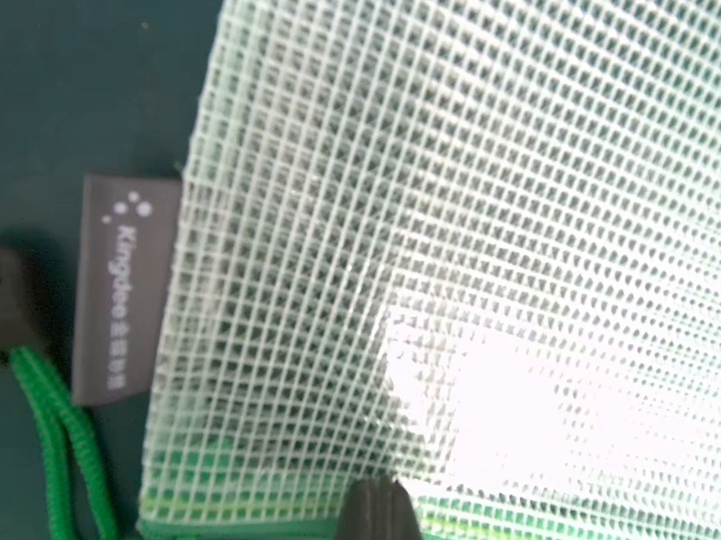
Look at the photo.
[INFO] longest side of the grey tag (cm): 3.6
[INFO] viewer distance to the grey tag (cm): 7.1
